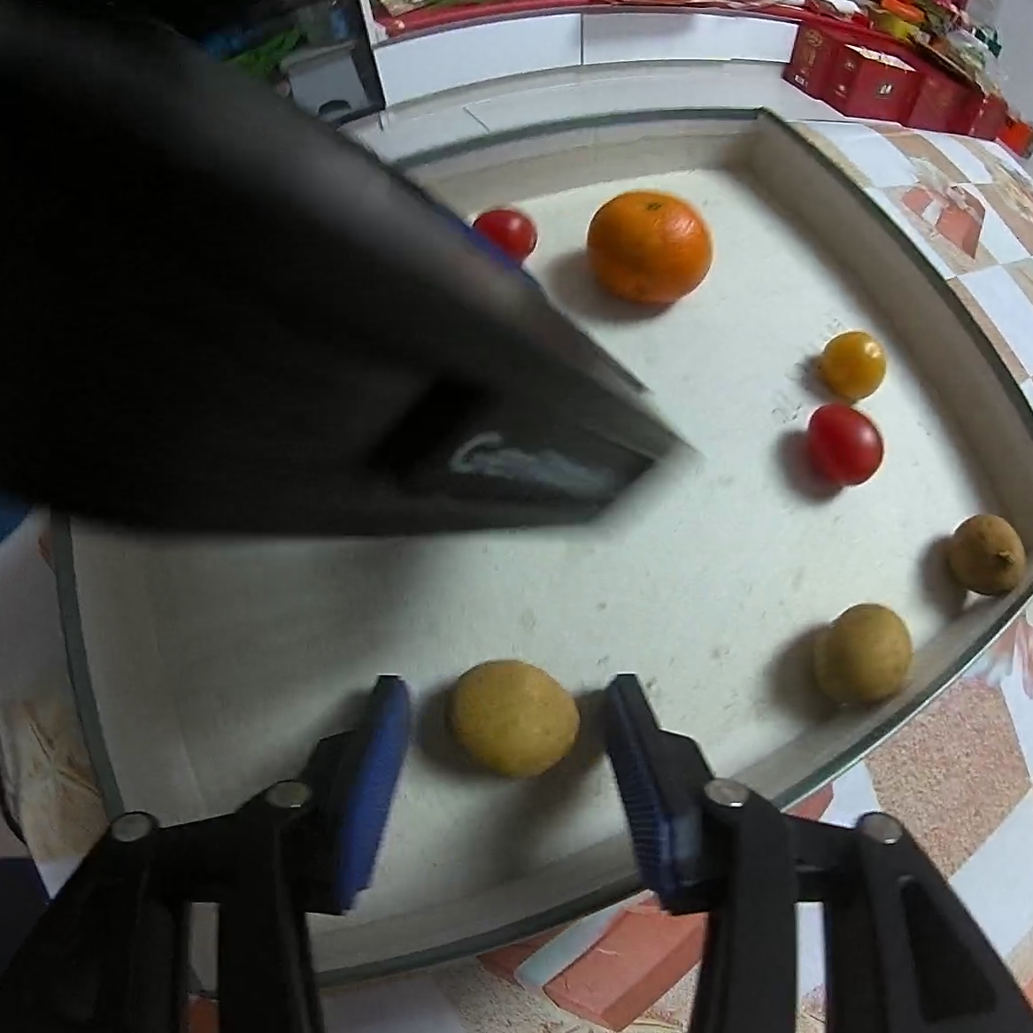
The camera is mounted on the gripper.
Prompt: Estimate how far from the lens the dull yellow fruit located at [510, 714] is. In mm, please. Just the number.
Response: 109

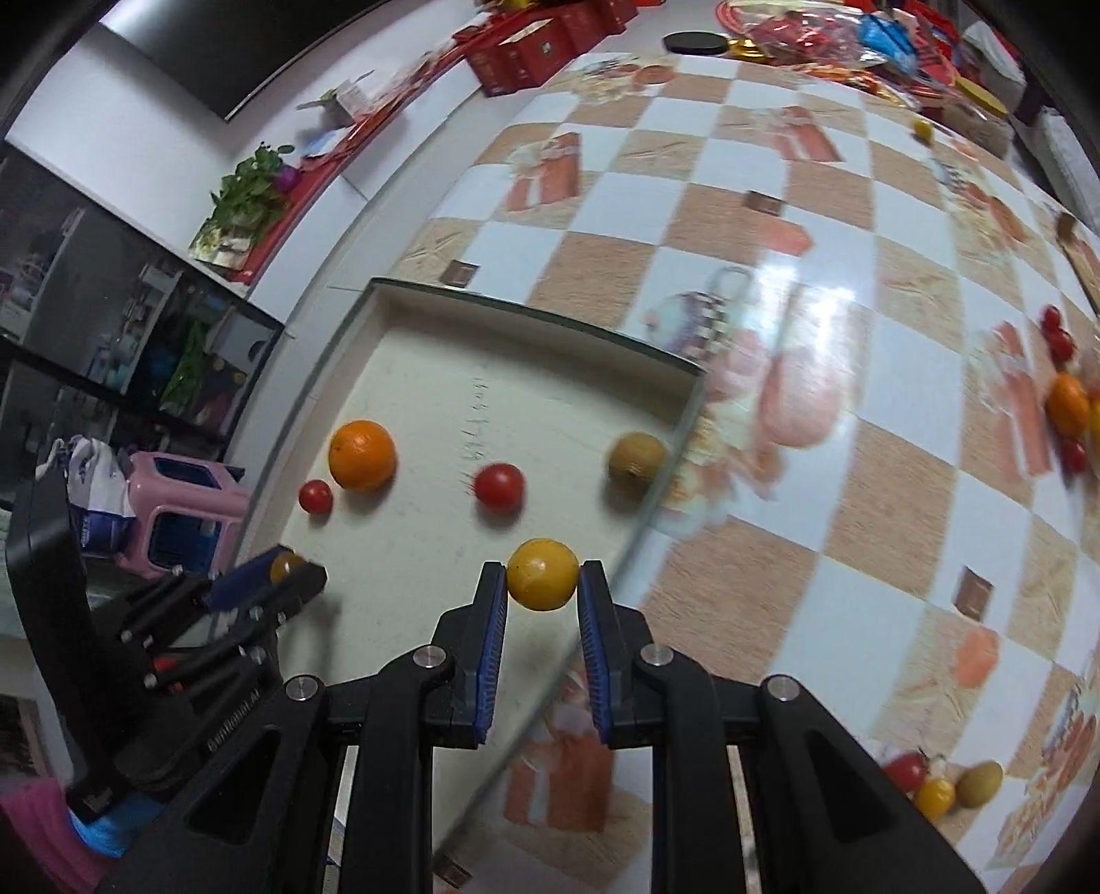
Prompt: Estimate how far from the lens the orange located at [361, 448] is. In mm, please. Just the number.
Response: 200

